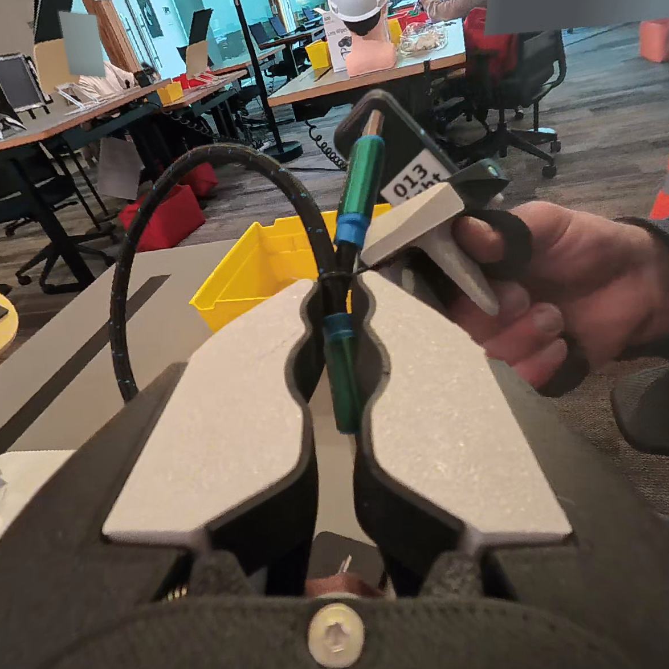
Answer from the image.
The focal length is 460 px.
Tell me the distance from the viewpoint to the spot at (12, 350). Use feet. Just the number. 7.7
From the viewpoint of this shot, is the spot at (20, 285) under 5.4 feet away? nope
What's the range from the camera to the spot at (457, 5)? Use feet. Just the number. 7.2
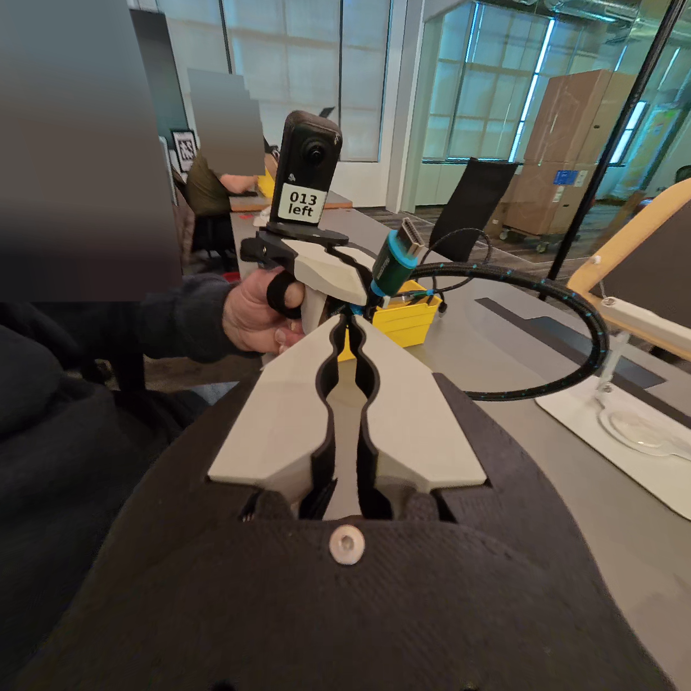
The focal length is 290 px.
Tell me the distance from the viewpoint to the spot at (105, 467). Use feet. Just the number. 0.7
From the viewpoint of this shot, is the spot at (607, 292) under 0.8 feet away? nope
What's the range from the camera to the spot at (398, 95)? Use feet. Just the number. 14.8
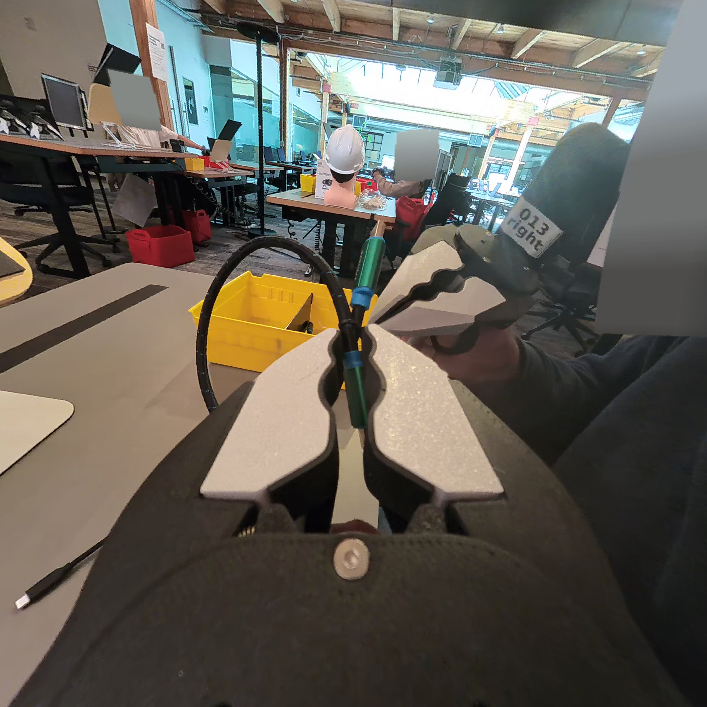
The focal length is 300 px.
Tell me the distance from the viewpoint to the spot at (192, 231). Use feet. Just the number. 10.7
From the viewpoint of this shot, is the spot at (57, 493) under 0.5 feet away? nope
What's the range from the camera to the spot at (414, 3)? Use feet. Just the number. 9.7
